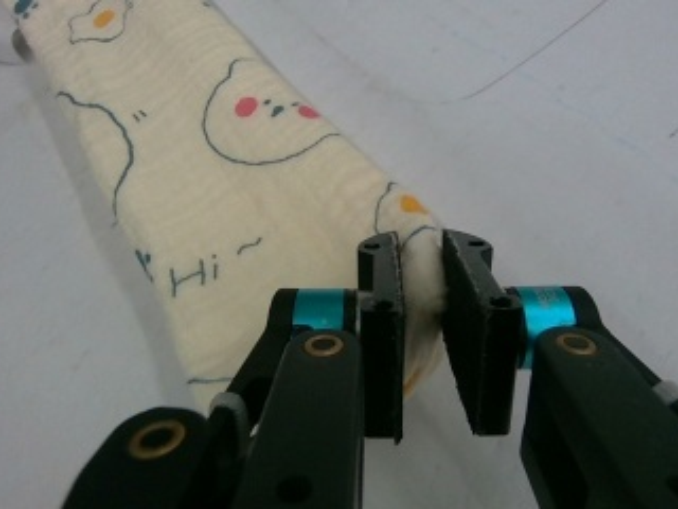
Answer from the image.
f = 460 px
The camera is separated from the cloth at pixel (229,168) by 14.3 cm.
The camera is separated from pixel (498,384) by 7.5 cm.
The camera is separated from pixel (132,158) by 16.8 cm.
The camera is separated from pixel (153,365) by 14.7 cm.
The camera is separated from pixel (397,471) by 11.5 cm.
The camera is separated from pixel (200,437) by 5.6 cm.
